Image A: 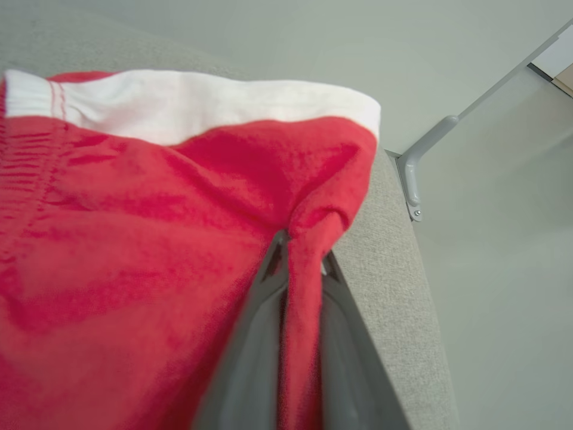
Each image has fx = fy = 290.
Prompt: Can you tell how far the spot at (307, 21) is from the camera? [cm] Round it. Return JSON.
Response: {"result_cm": 50}

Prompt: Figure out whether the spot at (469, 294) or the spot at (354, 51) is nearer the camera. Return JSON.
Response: {"result": "spot at (354, 51)"}

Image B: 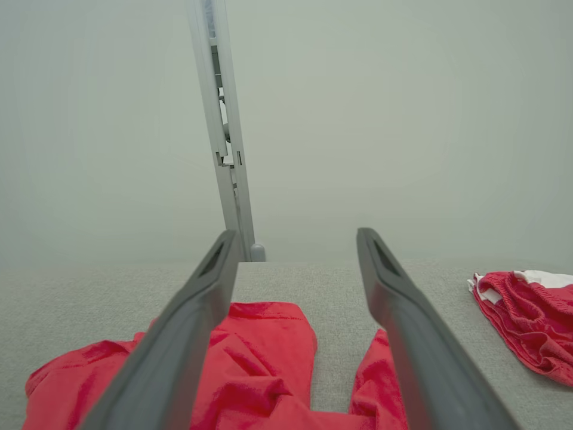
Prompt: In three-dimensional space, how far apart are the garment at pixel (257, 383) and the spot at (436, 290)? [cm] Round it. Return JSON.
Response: {"result_cm": 27}

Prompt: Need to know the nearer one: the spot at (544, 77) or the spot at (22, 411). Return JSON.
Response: {"result": "spot at (22, 411)"}

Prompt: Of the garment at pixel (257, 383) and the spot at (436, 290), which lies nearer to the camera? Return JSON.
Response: {"result": "garment at pixel (257, 383)"}

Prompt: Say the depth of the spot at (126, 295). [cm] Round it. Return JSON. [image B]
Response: {"result_cm": 41}

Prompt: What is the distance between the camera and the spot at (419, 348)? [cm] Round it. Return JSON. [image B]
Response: {"result_cm": 6}

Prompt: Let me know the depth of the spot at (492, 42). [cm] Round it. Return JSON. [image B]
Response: {"result_cm": 60}

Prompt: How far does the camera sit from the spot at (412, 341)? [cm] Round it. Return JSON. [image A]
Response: {"result_cm": 18}

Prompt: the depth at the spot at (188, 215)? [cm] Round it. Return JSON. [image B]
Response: {"result_cm": 81}

